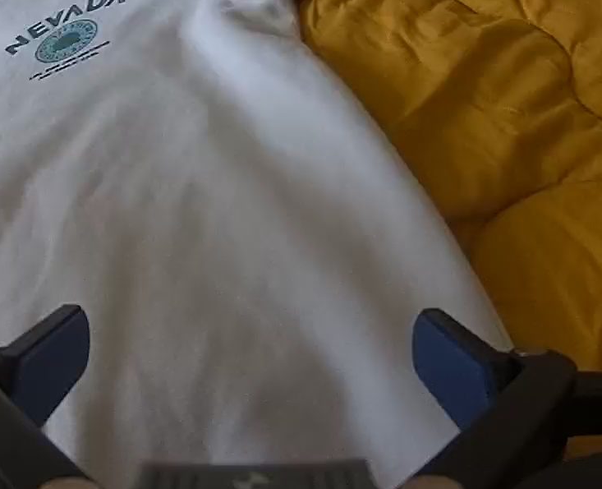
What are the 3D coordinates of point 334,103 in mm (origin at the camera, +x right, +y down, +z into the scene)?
(15, -59, 256)

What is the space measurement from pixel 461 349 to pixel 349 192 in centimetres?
13.1

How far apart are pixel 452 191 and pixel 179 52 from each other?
0.653 feet

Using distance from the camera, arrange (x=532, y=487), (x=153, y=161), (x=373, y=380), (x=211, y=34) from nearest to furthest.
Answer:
(x=532, y=487), (x=373, y=380), (x=153, y=161), (x=211, y=34)

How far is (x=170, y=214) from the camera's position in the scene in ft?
0.82

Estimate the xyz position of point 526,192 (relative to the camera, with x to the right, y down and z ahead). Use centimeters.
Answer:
(8.8, -1.8, 22.7)

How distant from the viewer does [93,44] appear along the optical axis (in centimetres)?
37.3

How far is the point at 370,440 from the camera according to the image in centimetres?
18.0

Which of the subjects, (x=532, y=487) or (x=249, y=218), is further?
(x=249, y=218)

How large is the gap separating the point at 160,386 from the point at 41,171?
0.15 meters

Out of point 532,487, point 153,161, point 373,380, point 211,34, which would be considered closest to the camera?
point 532,487

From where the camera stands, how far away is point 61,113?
326mm

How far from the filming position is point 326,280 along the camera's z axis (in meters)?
0.21

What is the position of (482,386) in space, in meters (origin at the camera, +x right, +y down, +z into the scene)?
(0.031, 0.025, 0.101)

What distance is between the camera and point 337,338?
0.20m

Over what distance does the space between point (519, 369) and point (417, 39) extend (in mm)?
237

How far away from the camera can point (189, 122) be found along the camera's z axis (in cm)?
29.3

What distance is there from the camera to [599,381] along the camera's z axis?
0.298 ft

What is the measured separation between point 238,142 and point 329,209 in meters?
0.07

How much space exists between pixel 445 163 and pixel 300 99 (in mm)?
73

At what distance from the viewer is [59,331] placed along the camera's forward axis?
0.379 ft

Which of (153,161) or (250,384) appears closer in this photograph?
(250,384)

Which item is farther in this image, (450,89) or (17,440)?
(450,89)
